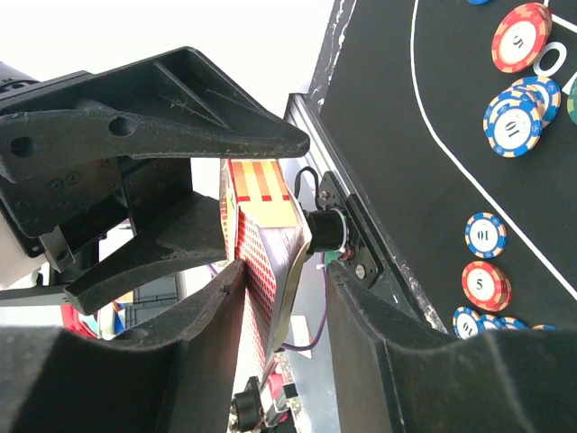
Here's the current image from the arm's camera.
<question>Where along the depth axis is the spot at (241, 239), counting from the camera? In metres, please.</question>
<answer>The camera is 0.149 metres from the spot at (241, 239).</answer>
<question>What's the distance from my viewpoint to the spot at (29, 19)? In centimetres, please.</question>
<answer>Around 48.6 centimetres.</answer>
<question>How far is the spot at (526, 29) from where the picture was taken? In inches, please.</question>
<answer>The depth is 9.7 inches.</answer>
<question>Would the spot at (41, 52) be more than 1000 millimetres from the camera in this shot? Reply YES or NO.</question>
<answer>NO</answer>
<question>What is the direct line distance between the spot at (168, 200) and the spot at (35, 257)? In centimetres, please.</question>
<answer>I'd say 7.5 centimetres.</answer>
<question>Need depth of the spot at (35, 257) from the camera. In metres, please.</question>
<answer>Its depth is about 0.174 metres.</answer>
